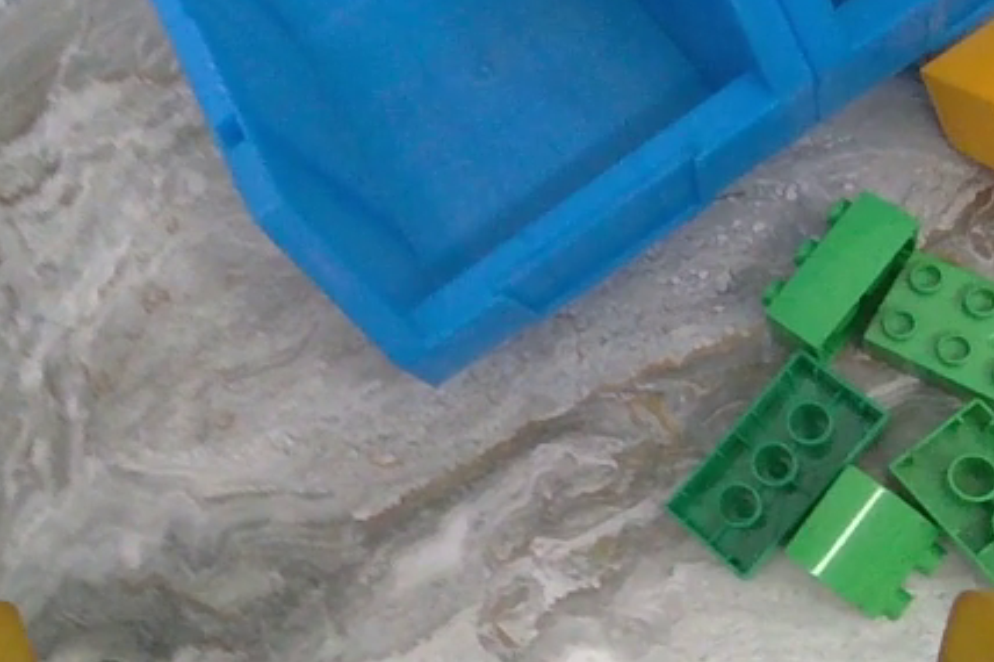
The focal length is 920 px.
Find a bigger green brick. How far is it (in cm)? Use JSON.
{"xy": [809, 426], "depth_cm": 27.7}
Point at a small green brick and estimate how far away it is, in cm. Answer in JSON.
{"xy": [860, 542], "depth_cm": 25.1}
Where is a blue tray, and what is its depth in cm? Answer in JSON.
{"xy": [493, 1], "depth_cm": 37.9}
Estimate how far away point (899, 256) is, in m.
0.273
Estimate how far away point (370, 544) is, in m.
0.334
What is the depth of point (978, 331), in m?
0.260
